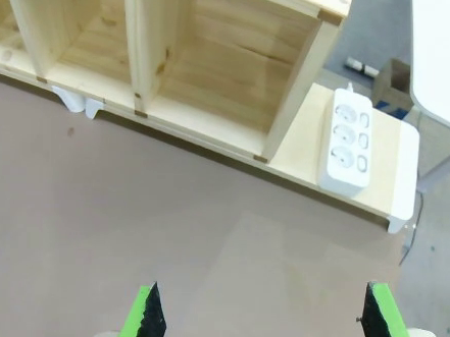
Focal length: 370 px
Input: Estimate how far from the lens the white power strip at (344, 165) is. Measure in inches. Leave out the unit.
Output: 21
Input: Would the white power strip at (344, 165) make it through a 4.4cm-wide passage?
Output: No.
